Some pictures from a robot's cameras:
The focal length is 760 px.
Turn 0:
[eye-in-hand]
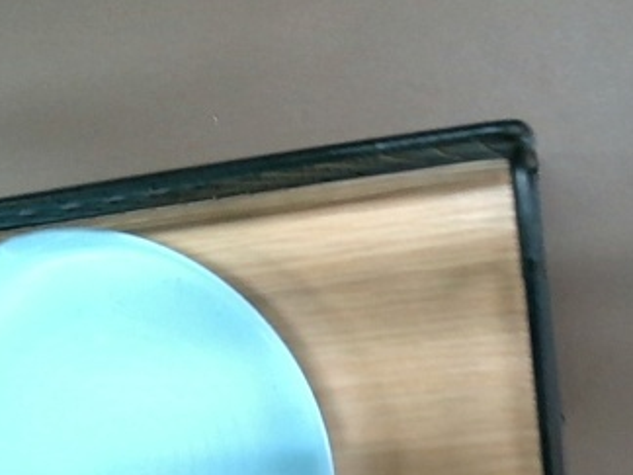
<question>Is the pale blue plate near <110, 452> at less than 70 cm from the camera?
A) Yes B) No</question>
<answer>A</answer>
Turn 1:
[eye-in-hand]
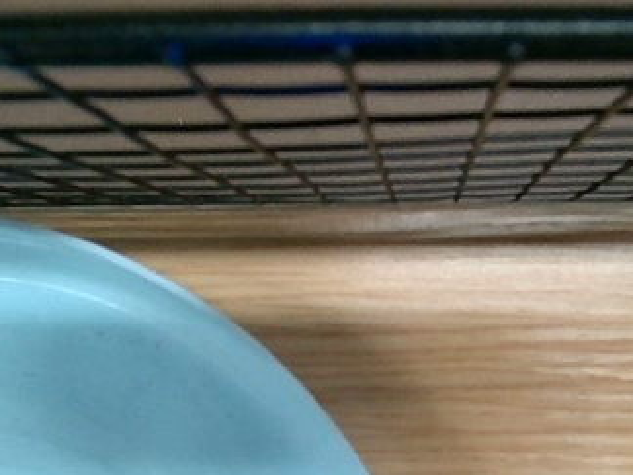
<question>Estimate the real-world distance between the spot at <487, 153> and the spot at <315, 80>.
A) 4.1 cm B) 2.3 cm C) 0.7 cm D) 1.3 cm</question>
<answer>A</answer>
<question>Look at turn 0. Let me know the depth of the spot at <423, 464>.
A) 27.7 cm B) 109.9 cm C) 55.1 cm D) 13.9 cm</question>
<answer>A</answer>
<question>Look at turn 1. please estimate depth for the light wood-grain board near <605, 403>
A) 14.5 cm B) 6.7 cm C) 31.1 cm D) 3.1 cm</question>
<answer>A</answer>
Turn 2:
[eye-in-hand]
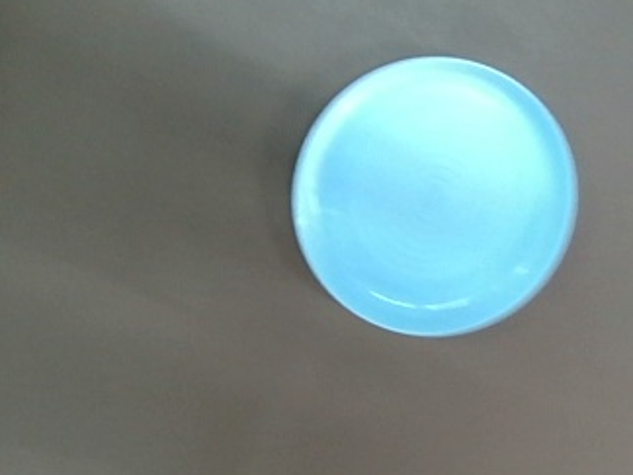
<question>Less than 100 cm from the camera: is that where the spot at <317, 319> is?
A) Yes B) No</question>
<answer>A</answer>
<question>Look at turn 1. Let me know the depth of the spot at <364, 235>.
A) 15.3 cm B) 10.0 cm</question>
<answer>A</answer>
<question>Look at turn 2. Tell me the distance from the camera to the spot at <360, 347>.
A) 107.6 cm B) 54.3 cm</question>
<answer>B</answer>
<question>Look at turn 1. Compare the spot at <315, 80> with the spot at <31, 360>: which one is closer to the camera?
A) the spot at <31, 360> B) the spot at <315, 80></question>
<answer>B</answer>
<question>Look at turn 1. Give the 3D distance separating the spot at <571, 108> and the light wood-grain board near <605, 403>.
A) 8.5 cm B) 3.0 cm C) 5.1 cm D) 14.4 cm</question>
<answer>A</answer>
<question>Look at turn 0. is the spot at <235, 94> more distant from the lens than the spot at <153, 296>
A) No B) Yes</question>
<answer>B</answer>
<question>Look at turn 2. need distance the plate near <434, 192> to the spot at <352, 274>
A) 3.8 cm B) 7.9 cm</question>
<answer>B</answer>
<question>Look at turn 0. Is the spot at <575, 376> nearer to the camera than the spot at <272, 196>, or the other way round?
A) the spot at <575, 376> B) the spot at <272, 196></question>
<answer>B</answer>
